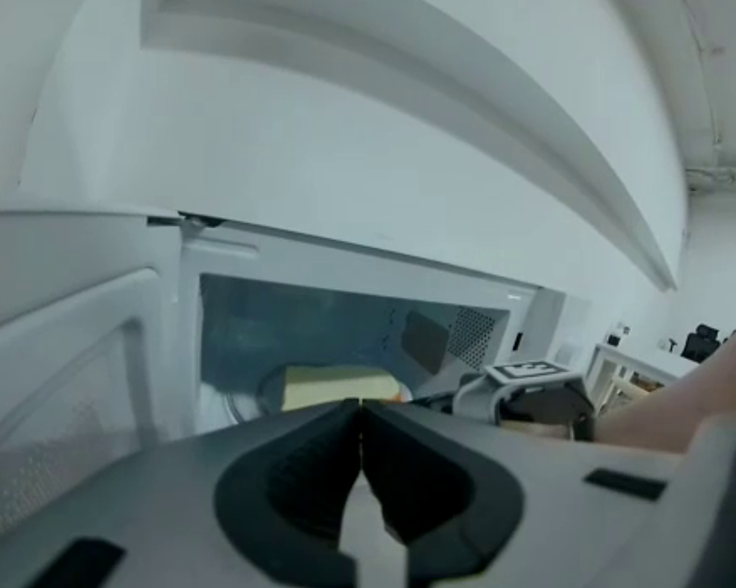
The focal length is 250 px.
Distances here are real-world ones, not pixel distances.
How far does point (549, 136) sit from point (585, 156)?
17.6 cm

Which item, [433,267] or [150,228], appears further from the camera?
[433,267]

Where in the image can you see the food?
(331, 389)

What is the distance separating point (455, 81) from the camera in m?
0.496

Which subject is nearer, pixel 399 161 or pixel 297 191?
pixel 297 191

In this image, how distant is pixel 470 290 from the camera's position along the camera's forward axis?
214mm

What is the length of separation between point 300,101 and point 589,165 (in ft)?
3.196

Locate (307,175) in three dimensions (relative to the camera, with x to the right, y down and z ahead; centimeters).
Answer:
(-11.7, -22.9, 44.8)

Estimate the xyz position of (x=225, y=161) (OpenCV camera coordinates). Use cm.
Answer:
(-25.9, -23.7, 38.6)

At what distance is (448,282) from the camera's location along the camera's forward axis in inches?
7.88

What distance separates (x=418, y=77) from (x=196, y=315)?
0.651 meters

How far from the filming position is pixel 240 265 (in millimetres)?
135

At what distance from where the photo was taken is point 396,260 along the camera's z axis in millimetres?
175

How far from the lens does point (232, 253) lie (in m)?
0.132

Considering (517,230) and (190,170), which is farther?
(517,230)

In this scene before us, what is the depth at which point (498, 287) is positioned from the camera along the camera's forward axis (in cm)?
23.0

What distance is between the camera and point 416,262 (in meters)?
0.182

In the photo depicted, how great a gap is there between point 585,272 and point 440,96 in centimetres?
103.0
